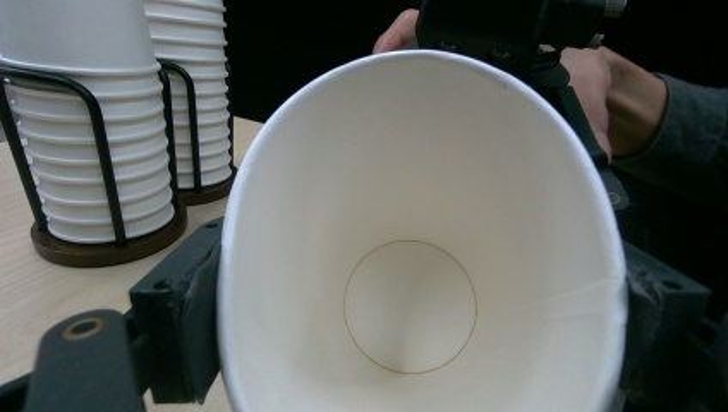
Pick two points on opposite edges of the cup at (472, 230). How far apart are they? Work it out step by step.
Physical size ≈ 7.8 cm
Endpoints: (224, 230), (617, 230)
Size in pixels = 617 - 224 = 393 px
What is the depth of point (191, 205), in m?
0.357
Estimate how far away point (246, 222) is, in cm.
8.1
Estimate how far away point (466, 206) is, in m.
0.115
